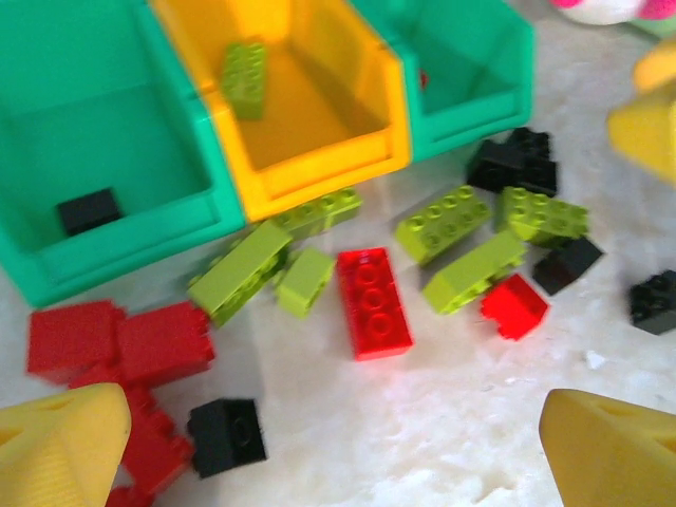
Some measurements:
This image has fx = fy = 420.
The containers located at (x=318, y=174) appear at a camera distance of 10 inches.
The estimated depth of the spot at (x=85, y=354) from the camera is 8 inches.
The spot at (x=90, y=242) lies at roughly 9 inches from the camera.
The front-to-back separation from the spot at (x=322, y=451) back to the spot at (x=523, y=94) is 4 inches.
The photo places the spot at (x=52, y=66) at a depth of 11 inches.
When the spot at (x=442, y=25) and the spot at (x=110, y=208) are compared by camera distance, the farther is the spot at (x=442, y=25).
